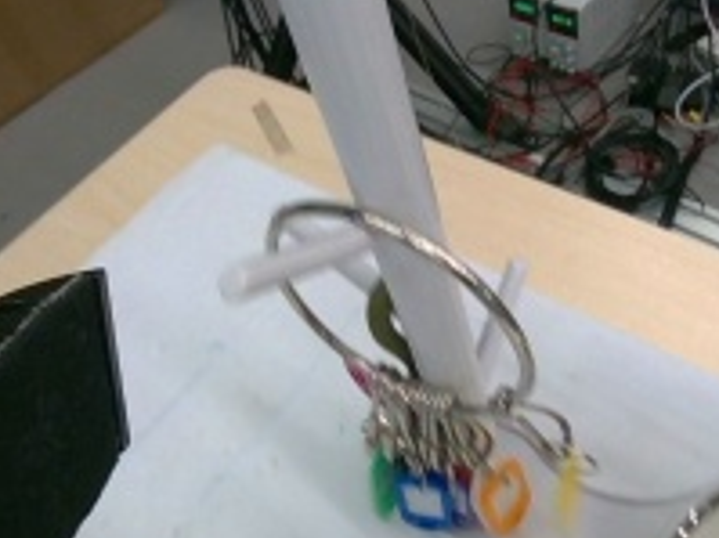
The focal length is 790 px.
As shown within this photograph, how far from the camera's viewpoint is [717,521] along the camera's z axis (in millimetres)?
227

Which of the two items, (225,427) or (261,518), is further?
(225,427)

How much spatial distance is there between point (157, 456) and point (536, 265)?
22.4cm

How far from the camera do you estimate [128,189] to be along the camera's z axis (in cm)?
56.2

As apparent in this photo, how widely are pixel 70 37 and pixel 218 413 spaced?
1.62m

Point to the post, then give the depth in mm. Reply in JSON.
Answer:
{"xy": [377, 139], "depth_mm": 156}

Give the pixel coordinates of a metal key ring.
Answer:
(402, 308)

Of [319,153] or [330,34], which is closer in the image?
[330,34]

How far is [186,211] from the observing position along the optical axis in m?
0.50

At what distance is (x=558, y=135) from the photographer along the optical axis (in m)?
1.35

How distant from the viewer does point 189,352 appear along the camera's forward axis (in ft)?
1.43

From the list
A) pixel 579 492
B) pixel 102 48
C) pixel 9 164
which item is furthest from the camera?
pixel 102 48

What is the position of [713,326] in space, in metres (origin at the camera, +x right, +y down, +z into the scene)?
(0.177, 0.029, 0.382)

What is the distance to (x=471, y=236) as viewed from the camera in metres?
0.46

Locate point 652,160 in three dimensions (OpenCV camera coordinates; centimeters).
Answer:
(47.6, -17.6, 124.7)

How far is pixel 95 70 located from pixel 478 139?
0.95 meters

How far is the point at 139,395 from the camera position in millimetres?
425

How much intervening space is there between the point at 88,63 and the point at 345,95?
6.141ft

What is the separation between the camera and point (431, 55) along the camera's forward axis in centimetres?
131.6
